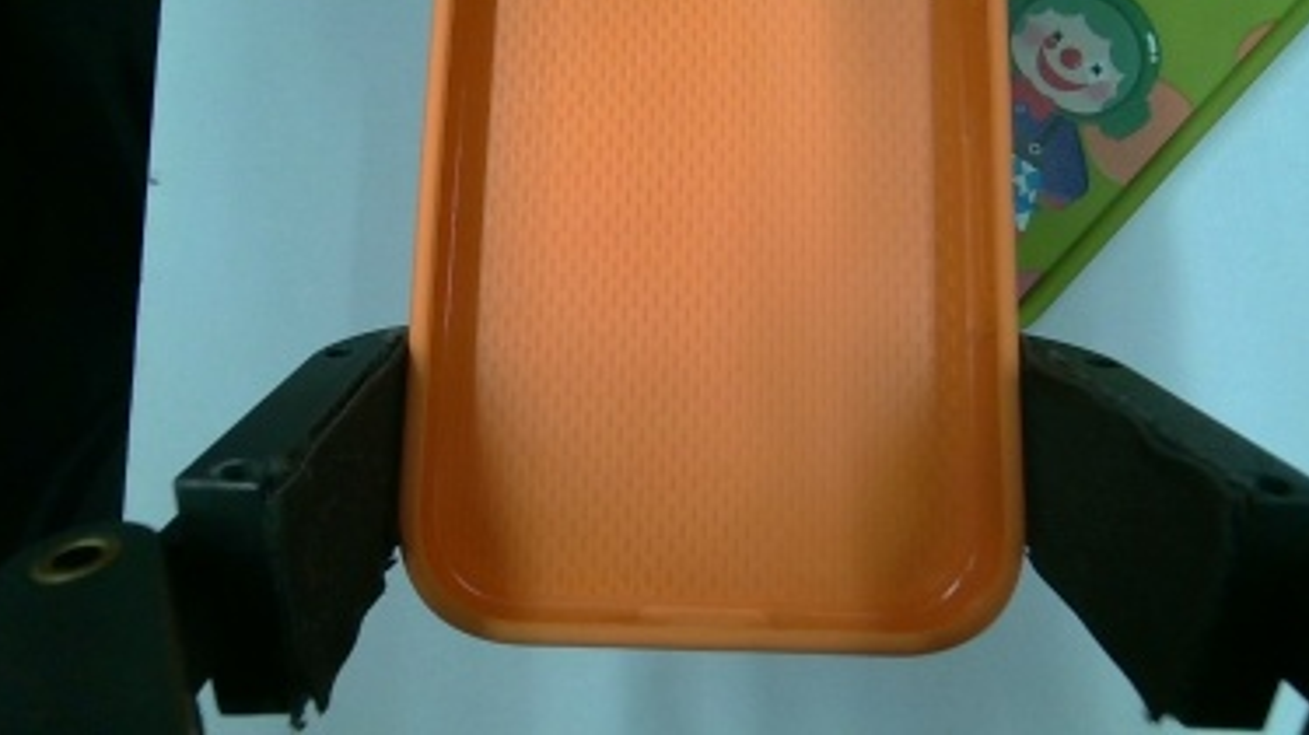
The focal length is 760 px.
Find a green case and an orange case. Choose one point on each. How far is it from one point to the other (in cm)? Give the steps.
Green case: at (1163, 5), depth ≈ 19.1 cm
Orange case: at (708, 463), depth ≈ 9.0 cm
Difference in the image plane ≈ 15.9 cm
Depth difference = 19.1 - 9.0 = 10.1 cm
Straight-line distance = √(difference in the image plane² + depth difference²) = √(15.9² + 10.1²) = 18.8 cm
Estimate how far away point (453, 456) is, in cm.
8.9
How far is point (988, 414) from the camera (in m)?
0.087
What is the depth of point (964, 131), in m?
0.093
